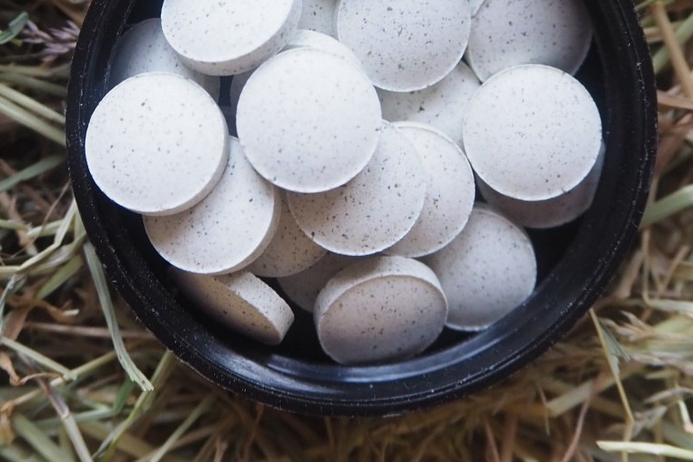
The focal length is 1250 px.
Operator: how far is it the white speckled tablet @ (x=309, y=120) to the stack of tablets @ (x=354, y=117)
A rough figure will do.
Robot: 3 millimetres
Operator: Give an estimate of the distance between point (x=540, y=412) and point (x=464, y=316). A rough figure will do.
Robot: 12 millimetres
Operator: How far from the camera would you say the white speckled tablet @ (x=309, y=120) is? A rough figure will do.
Robot: 95 millimetres
Operator: Is point (x=540, y=412) at less than 150 millimetres from the camera? True or false?
Robot: True
Operator: If you stretched a string from point (x=107, y=421) straight to point (x=137, y=169), how long would it be? A rough figure will do.
Robot: 27 millimetres
